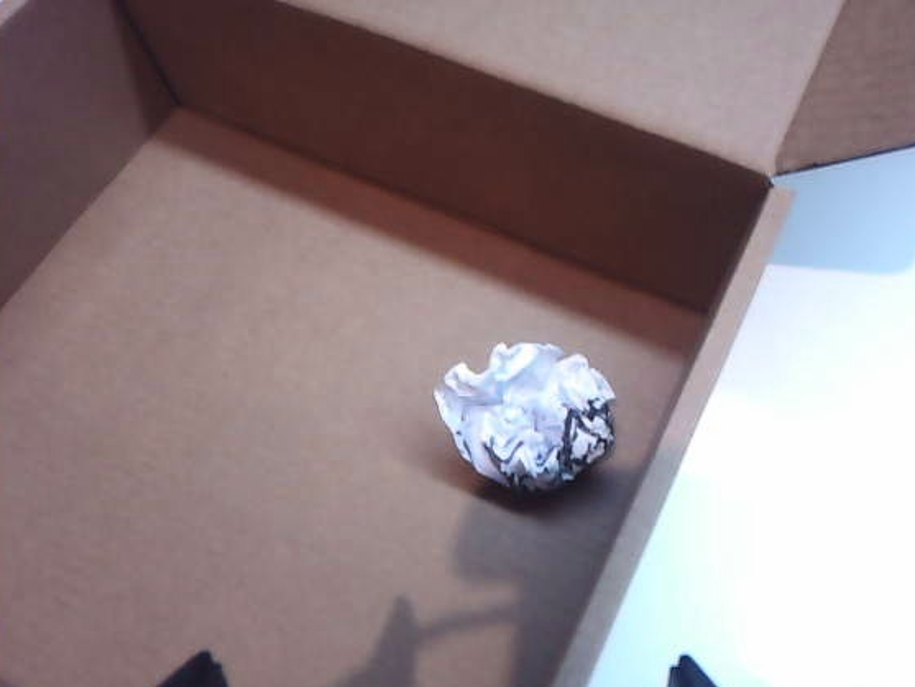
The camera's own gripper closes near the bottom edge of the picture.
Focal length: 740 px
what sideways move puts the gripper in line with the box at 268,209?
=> Around 0.075 m left.
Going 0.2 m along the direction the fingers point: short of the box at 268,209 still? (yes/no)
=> No.
